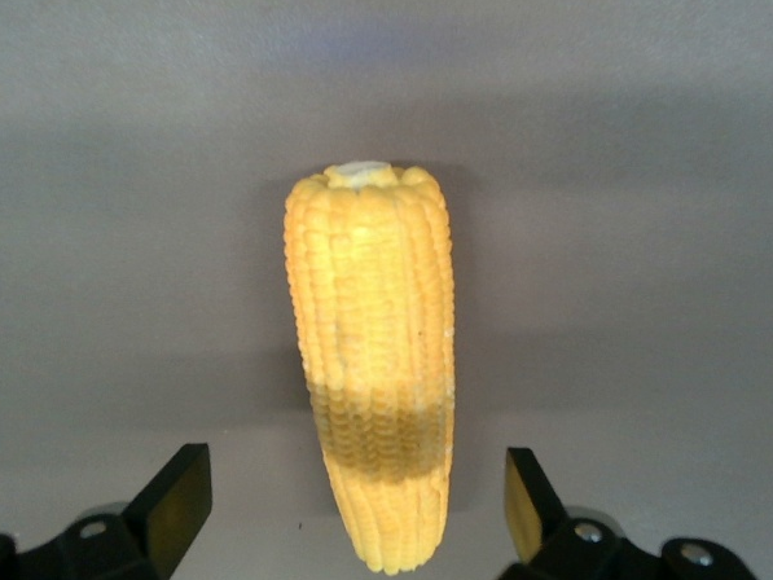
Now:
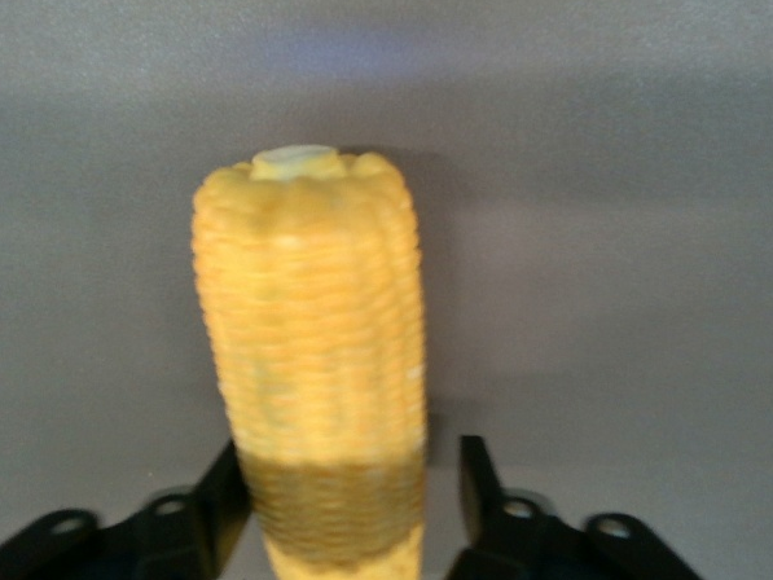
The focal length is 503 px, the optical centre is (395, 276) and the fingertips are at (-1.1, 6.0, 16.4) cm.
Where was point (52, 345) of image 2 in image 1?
[152, 323]
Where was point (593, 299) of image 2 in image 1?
[585, 276]
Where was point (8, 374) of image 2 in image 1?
[116, 349]
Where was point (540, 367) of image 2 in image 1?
[545, 331]
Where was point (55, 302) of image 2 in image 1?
[157, 288]
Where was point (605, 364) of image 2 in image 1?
[596, 328]
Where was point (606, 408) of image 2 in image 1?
[598, 364]
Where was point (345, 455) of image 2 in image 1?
[398, 392]
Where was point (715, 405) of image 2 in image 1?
[686, 361]
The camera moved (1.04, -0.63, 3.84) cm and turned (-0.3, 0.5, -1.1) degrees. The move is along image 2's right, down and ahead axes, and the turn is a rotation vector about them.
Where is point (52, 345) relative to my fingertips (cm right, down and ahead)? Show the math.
In image 1: (152, 323)
Lens distortion: small
Without the rotation = (152, 323) rotated by (0.3, -0.5, 1.1) degrees = (146, 316)
Parallax in x = 146 - 52 = 94 px
Pixels from centre = 146 - 395 = -249 px
Depth = (focal length * move right - pixels from centre * move ahead) / parallax = (503 * 1.04 - (-249) * 3.84) / 94 = (523.12 - (-956.16)) / 94 = 1479.28 / 94 = 15.7 cm
Right of the camera: about -10.9 cm
Down from the camera: about 2.2 cm
From the fingertips = (right, down, depth) - fingertips = (-10.9, 2.2, 15.7) - (-1.1, 6.0, 16.4) = (-9.8, -3.8, -0.7) cm
Between the fingers? no
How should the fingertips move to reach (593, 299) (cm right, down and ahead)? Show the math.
In image 1: (585, 276)
Lens distortion: small
Without the rotation = (585, 276) rotated by (0.3, -0.5, 1.1) degrees = (580, 277)
Parallax in y = 277 - 299 = -22 px
Pixels from centre = 277 - 276 = 1 px
Depth = (focal length * move down - pixels from centre * move ahead) / parallax = (503 * (-0.63) - 1 * 3.84) / (-22) = (-316.89 - 3.84) / (-22) = -320.73 / (-22) = 14.6 cm
Right of the camera = (x - centre x) * depth / focal length = (593 - 395) * 14.6 / 503 = 5.7 cm
Down from the camera = (y - centre y) * depth / focal length = (299 - 276) * 14.6 / 503 = 0.7 cm
From the fingertips = (right, down, depth) - fingertips = (5.7, 0.7, 14.6) - (-1.1, 6.0, 16.4) = (6.8, -5.3, -1.8) cm
Between the fingers? no
